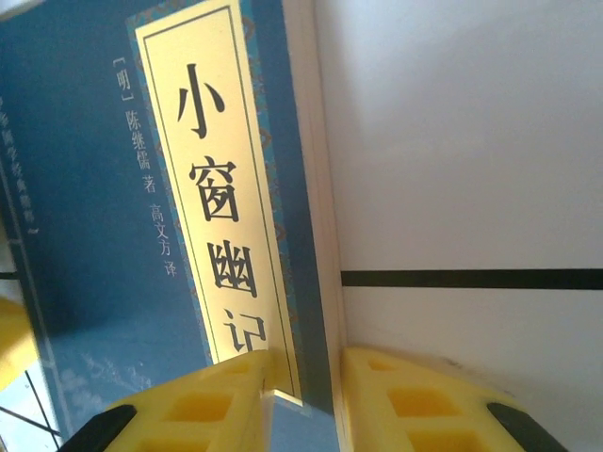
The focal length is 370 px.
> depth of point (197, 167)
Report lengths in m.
0.083
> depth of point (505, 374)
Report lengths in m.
0.075
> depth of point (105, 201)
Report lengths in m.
0.102
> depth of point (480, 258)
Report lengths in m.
0.071
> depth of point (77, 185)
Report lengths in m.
0.106
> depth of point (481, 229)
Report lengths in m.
0.069
